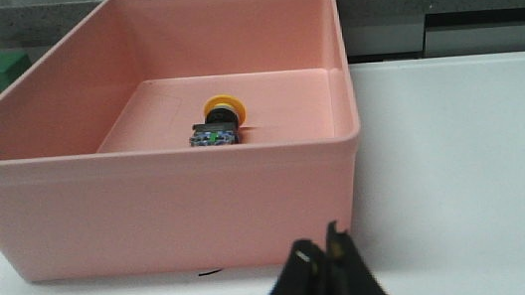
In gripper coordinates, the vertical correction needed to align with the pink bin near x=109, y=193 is 2.2 in down.
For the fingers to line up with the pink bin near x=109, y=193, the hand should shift 4.7 in to the left.
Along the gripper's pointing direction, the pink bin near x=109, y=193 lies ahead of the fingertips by 6.0 in.
